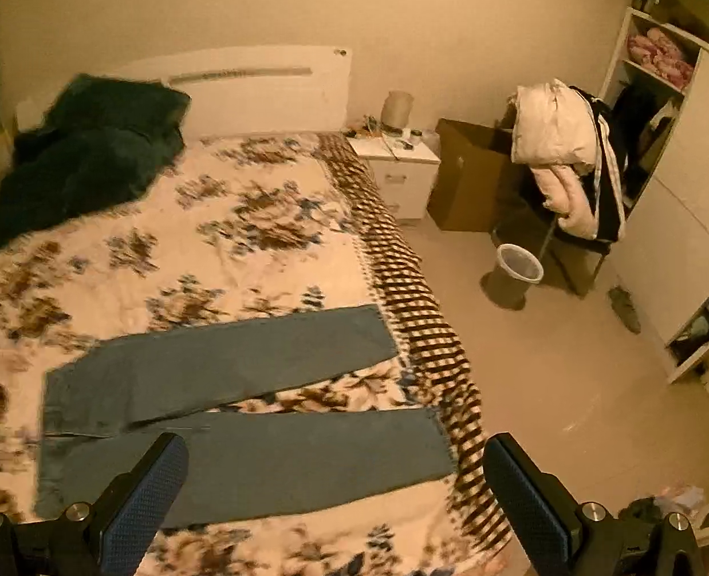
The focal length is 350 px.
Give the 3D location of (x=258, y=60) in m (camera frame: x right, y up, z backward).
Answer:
(-0.436, 1.119, -1.415)

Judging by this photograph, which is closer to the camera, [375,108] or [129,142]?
[129,142]

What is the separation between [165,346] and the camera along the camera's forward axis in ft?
2.303

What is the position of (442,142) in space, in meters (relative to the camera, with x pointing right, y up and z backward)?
(0.521, 0.865, -1.915)

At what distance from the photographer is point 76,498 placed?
0.422 m

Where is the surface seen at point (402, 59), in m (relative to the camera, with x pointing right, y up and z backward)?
(0.273, 1.240, -1.604)

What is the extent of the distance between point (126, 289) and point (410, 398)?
2.522 feet

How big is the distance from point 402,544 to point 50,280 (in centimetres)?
116.8

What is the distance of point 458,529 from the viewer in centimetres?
53.1

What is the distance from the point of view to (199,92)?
141.1cm

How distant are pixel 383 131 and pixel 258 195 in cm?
98.4

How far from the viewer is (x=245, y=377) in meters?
0.683

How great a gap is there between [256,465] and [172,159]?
132.9 cm

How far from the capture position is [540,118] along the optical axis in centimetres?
140.7

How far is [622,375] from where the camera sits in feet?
5.078

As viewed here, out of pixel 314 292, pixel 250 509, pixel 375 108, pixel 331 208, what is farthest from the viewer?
pixel 375 108

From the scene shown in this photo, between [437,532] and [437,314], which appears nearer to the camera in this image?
[437,532]

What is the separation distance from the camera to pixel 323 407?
2.180 ft

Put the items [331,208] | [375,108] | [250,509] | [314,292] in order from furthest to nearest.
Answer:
[375,108], [331,208], [314,292], [250,509]

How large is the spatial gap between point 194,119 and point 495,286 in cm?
170.7

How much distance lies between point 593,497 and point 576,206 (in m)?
1.286

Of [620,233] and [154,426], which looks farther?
[620,233]

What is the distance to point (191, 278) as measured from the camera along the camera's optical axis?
861 millimetres
